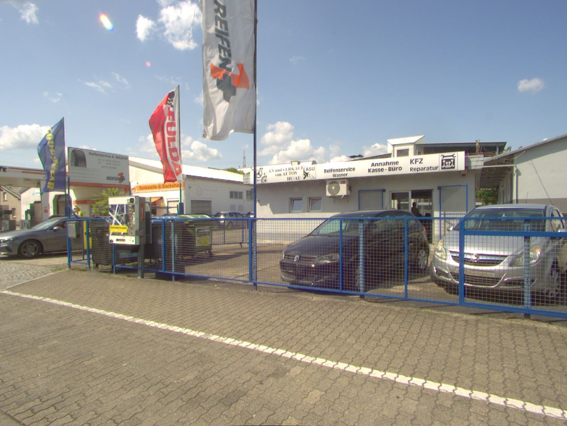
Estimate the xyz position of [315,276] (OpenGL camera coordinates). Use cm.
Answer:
(56, -107, -620)

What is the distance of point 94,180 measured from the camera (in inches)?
387

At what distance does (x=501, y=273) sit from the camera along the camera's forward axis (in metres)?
5.05

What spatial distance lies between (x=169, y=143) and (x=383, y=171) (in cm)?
818

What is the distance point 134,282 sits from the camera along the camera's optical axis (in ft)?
22.9

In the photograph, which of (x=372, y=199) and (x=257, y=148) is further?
(x=372, y=199)

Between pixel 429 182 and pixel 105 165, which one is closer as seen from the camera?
pixel 105 165

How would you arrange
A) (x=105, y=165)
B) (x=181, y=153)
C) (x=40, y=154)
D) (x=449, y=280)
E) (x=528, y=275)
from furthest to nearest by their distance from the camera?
(x=40, y=154)
(x=181, y=153)
(x=105, y=165)
(x=449, y=280)
(x=528, y=275)

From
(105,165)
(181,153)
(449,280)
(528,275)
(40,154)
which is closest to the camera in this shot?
(528,275)

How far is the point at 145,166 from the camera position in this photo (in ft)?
105

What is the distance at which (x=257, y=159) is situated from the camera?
632cm

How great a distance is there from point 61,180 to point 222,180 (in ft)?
58.0

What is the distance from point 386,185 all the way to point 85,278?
1126 cm

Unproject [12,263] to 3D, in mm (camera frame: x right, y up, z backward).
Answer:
(-8182, -1466, -10109)

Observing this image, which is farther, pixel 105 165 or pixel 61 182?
pixel 61 182

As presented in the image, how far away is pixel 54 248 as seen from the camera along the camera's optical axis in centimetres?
1223

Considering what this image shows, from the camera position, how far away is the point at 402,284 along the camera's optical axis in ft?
22.3

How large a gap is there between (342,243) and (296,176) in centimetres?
1026

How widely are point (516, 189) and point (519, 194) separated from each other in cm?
47

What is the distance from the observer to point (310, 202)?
1631 cm

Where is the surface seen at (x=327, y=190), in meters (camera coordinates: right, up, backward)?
(1.86, 0.94, -15.04)

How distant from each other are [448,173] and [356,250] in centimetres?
942

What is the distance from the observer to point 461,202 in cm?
1306
